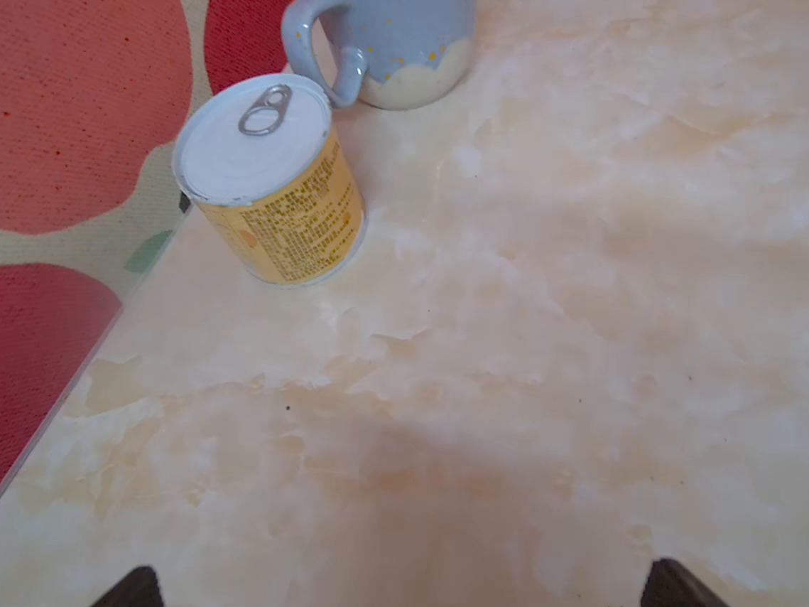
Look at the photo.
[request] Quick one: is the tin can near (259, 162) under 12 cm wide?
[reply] yes
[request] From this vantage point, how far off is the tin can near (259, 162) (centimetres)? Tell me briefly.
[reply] It's 20.6 cm away.
